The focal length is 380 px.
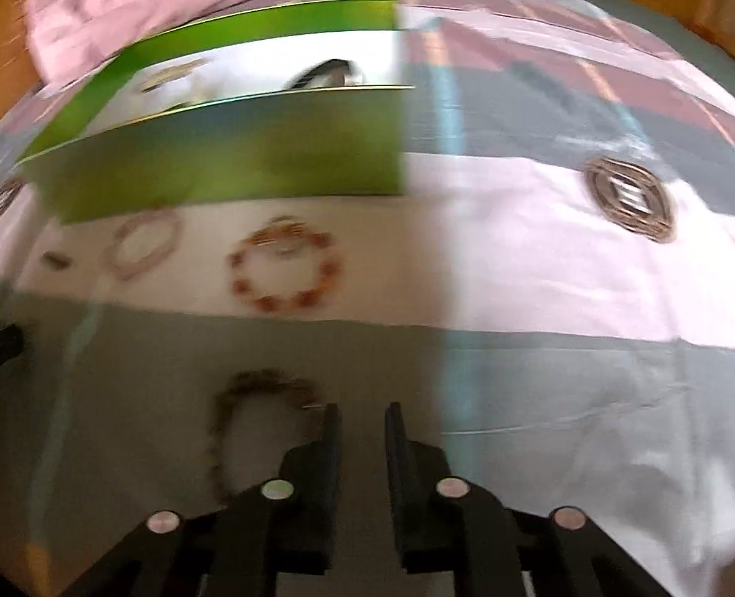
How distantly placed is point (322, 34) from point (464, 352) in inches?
12.35

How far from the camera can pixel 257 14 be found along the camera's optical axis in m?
0.275

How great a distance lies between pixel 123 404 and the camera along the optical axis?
15.8cm

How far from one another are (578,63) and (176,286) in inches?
18.94

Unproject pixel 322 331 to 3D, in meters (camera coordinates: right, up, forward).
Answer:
(-0.021, -0.015, 0.176)

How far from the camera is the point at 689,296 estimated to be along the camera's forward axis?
0.176 metres

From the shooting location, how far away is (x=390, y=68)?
0.316 m

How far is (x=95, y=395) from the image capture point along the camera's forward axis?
161mm

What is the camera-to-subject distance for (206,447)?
0.485ft

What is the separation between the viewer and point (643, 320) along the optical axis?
171mm

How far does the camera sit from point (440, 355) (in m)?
0.167

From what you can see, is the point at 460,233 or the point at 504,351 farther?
the point at 460,233

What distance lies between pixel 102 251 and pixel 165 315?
89mm

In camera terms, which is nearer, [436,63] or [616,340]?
[616,340]

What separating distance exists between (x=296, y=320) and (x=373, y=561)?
0.371 feet

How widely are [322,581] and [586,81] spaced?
47.6cm

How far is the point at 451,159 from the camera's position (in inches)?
9.39

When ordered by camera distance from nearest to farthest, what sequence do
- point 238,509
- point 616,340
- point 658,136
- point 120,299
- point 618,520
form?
1. point 238,509
2. point 618,520
3. point 616,340
4. point 120,299
5. point 658,136

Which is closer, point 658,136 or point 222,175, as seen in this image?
point 222,175

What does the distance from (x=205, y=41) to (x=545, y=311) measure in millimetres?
380

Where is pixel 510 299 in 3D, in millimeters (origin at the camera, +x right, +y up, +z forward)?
(71, 0, 181)

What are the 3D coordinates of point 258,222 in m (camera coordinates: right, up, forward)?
(-0.063, 0.045, 0.215)

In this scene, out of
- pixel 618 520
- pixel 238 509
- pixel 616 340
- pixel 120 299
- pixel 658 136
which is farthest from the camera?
pixel 658 136
